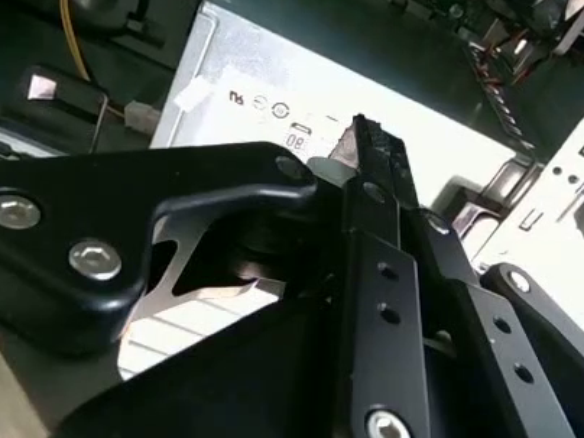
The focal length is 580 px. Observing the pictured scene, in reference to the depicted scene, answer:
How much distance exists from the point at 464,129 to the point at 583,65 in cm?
5.4

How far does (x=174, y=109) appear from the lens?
222 millimetres

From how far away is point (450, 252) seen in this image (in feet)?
0.37

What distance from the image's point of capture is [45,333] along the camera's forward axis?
0.07m

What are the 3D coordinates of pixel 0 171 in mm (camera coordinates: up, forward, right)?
(7, 82, -41)

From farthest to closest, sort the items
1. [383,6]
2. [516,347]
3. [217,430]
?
[383,6]
[516,347]
[217,430]

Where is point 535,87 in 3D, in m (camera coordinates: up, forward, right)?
(0.061, 0.255, 0.113)

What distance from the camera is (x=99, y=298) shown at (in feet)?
0.23

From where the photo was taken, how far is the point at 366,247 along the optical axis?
0.10 m

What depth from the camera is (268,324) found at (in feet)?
0.28

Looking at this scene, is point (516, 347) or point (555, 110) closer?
point (516, 347)

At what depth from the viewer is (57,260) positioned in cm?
7.3

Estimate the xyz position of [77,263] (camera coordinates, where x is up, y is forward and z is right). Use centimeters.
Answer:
(-0.6, 7.4, -2.7)

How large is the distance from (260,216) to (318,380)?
0.04 metres

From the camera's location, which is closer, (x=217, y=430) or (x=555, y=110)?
(x=217, y=430)

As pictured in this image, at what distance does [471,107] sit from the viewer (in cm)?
23.7

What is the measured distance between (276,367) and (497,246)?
17.4 centimetres

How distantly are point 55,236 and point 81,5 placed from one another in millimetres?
322

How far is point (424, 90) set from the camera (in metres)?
0.23

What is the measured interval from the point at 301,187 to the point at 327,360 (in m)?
0.04

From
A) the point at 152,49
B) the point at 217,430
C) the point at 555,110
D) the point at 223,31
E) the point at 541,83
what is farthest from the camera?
the point at 152,49

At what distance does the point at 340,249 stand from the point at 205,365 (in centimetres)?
3.5

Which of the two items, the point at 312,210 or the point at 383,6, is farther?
the point at 383,6
